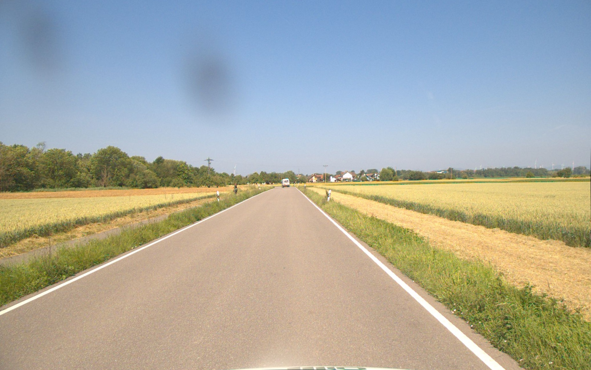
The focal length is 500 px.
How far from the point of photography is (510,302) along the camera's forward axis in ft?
16.8

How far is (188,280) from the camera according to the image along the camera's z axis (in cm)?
795

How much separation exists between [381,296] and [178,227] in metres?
12.6

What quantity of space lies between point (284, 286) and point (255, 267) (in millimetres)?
1800

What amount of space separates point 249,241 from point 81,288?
17.8 feet

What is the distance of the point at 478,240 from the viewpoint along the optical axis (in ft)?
49.9

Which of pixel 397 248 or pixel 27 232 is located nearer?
pixel 397 248

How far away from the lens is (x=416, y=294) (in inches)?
272

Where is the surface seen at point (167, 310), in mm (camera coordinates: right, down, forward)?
(-1636, 1513, 6125)

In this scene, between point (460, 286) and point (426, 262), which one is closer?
point (460, 286)

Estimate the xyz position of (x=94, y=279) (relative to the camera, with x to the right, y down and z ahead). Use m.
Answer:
(-3.57, 1.60, 8.61)

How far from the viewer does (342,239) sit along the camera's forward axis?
1348 cm

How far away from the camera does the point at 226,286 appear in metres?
7.44

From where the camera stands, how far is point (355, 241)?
12989 millimetres

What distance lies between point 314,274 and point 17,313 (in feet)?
14.3

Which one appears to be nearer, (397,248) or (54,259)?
(54,259)

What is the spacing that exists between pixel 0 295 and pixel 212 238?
736 centimetres

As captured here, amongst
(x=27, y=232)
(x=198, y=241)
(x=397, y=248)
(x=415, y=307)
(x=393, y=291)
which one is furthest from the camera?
(x=27, y=232)

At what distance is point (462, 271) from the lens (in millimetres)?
7324

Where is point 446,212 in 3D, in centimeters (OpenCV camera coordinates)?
(771, 154, 2617)

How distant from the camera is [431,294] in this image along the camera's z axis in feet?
22.7

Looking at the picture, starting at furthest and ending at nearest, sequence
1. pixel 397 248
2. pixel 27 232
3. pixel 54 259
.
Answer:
pixel 27 232, pixel 397 248, pixel 54 259

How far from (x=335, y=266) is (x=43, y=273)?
500 centimetres
